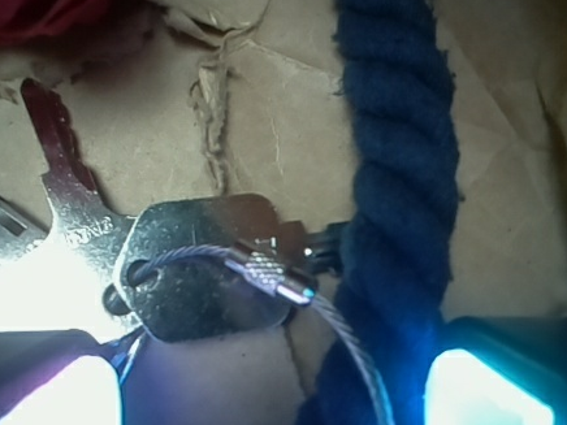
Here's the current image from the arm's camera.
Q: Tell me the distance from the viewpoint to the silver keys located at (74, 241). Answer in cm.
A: 7.3
